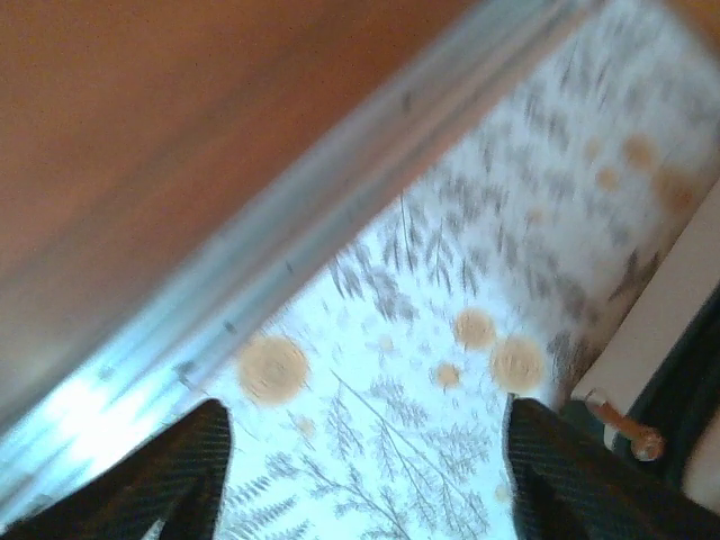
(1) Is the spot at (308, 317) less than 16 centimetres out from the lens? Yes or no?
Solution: No
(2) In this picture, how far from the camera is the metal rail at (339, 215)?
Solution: 31 centimetres
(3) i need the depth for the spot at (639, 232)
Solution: 34 centimetres
